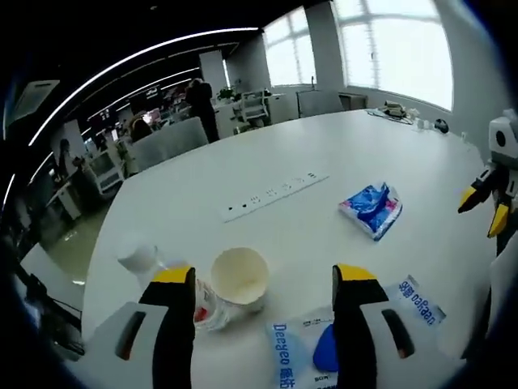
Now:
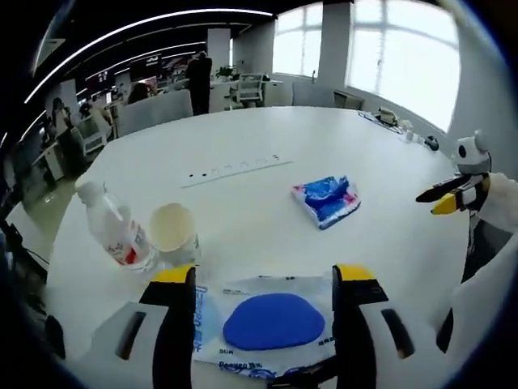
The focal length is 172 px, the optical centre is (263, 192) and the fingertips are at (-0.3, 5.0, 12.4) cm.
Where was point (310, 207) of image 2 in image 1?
[363, 222]
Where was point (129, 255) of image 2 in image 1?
[199, 314]
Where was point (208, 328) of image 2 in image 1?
[297, 362]
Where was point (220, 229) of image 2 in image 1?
[281, 261]
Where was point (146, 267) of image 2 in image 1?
[222, 322]
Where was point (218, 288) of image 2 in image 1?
[297, 323]
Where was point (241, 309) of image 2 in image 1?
[325, 336]
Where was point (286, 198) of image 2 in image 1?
[334, 215]
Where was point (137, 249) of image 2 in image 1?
[207, 306]
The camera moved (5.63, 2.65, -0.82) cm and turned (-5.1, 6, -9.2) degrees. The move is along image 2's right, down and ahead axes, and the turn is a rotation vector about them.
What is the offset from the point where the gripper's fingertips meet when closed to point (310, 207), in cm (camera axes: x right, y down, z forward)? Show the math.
Match in image 1: (363, 222)
Lens distortion: too large to triangulate
Depth: about 29.7 cm
Right of the camera: about 8.3 cm
Down from the camera: about 2.7 cm
From the fingertips = (right, down, depth) - fingertips = (8.3, 2.7, 29.7) - (-0.3, 5.0, 12.4) = (8.6, -2.3, 17.3) cm
Would the fingertips close on that exact spot? no
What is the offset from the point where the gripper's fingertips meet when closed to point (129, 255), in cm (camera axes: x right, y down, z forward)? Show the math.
Match in image 1: (199, 314)
Lens distortion: too large to triangulate
Depth: about 13.7 cm
Right of the camera: about -15.1 cm
Down from the camera: about 7.0 cm
From the fingertips = (right, down, depth) - fingertips = (-15.1, 7.0, 13.7) - (-0.3, 5.0, 12.4) = (-14.8, 2.0, 1.3) cm
Would the fingertips close on that exact spot? no
